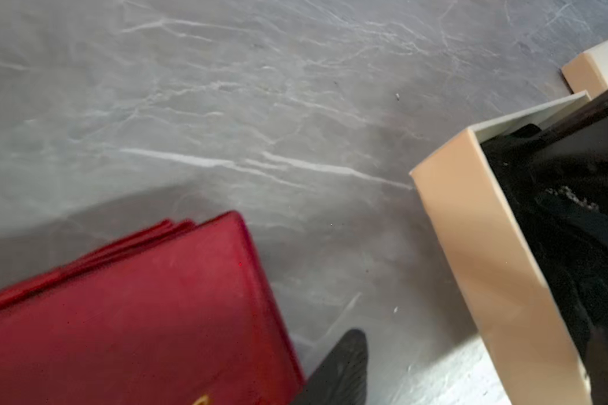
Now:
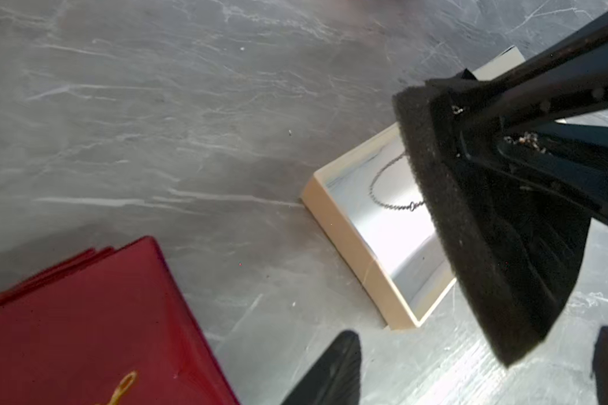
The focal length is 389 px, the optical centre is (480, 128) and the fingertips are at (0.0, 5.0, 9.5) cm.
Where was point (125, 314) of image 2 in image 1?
[200, 314]
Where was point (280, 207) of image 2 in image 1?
[383, 185]
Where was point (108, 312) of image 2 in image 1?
[180, 308]
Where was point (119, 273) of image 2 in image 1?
[198, 255]
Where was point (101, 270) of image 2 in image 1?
[178, 249]
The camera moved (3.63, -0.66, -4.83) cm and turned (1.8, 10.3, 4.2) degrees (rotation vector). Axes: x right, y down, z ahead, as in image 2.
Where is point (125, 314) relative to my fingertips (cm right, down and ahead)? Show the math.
Same point in image 1: (200, 314)
Lens distortion: small
Corrected for the turn = (200, 314) rotated by (-1.8, -10.3, -4.2) degrees = (89, 389)
Shift in y = 389 - 314 = 75 px
Pixels from centre = 389 - 128 = 261 px
Depth = (focal length × move down - pixels from centre × move ahead) / shift = (389 × (-0.66) - 261 × (-4.83)) / 75 = (-256.74 - (-1260.63)) / 75 = 1003.89 / 75 = 13.4 cm
Right of the camera ≈ -12.2 cm
Down from the camera ≈ 6.0 cm
From the fingertips = (right, down, depth) - fingertips = (-12.2, 6.0, 13.4) - (0.0, 5.0, 9.5) = (-12.2, 1.0, 3.9) cm
Is that point where the fingertips would close? no
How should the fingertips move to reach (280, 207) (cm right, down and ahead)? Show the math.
Same point in image 1: (383, 185)
Lens distortion: small
Corrected for the turn = (383, 185) rotated by (-1.8, -10.3, -4.2) degrees = (309, 212)
Shift in x = 309 - 280 = 29 px
Pixels from centre = 309 - 480 = -171 px
Depth = (focal length × move right - pixels from centre × move ahead) / shift = (389 × 3.63 - (-171) × (-4.83)) / 29 = (1412.07 - 825.93) / 29 = 586.14 / 29 = 20.2 cm
Right of the camera ≈ -10.5 cm
Down from the camera ≈ 3.8 cm
From the fingertips = (right, down, depth) - fingertips = (-10.5, 3.8, 20.2) - (0.0, 5.0, 9.5) = (-10.5, -1.2, 10.7) cm
Is that point where the fingertips would close? no
